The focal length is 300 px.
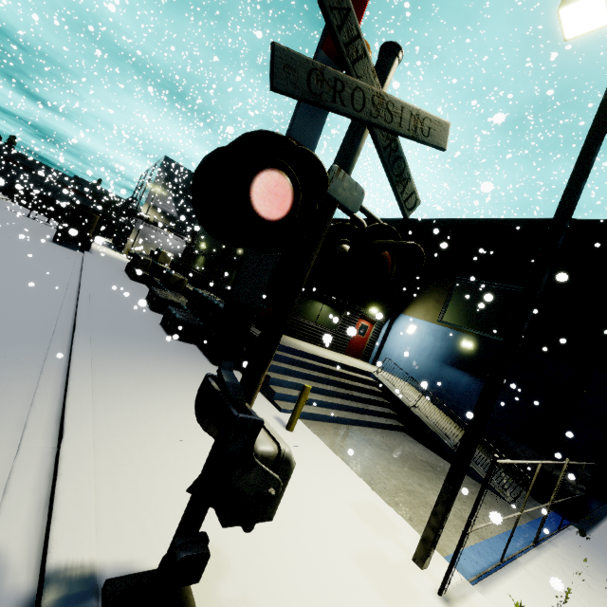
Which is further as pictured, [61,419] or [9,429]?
[61,419]

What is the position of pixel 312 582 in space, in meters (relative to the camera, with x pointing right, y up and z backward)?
(0.10, -3.21, -3.49)

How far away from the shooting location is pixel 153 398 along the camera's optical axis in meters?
6.13

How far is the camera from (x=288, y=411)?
335 inches

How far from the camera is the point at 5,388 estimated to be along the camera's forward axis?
5.00m

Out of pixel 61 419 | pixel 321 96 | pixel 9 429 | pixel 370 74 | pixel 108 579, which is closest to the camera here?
pixel 321 96

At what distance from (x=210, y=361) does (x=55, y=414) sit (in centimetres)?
550

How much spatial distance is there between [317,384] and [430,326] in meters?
8.89

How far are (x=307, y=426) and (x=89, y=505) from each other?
5.95 m

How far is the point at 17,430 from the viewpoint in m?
4.25

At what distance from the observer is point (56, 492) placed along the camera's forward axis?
3248 mm

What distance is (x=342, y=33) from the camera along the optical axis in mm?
2148

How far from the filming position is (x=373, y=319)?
58.3 feet

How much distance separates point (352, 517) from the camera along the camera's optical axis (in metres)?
5.02

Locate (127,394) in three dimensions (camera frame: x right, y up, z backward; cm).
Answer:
(-341, -176, -589)

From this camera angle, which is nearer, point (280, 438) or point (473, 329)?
point (280, 438)

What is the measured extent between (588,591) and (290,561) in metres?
7.05

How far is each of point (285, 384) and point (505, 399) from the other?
9.99 metres

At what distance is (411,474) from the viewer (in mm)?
8211

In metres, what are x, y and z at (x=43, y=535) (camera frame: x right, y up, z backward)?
(-2.56, -2.28, -2.98)

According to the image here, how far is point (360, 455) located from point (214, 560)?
5.56m

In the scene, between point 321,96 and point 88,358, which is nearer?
point 321,96

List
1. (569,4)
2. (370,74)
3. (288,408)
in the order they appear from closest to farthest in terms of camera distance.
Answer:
(370,74) → (569,4) → (288,408)
